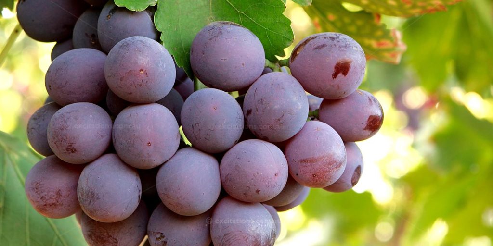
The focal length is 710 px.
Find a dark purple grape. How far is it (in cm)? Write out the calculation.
Pixel: (329, 65)
Endpoints: (290, 59), (364, 70)
Apparent size = sqrt((364 - 290)^2 + (70 - 59)^2) = 75 px
True size: about 2.3 cm
Distance from the camera = focal length * true size / apparent size = 710 * 2.3 / 75 = 21.8 cm
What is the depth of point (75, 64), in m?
0.217
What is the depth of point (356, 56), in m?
0.216
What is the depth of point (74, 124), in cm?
20.8
